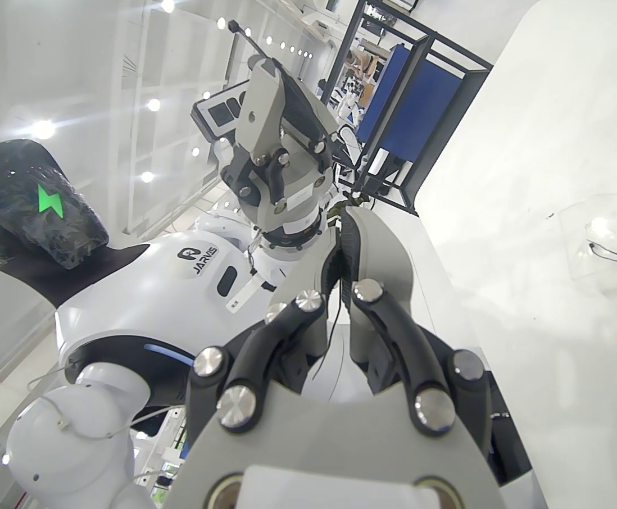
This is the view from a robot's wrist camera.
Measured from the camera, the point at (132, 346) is 38.7 centimetres away.
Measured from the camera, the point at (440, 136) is 140.5 centimetres away.
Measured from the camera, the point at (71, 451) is 31.9 centimetres away.
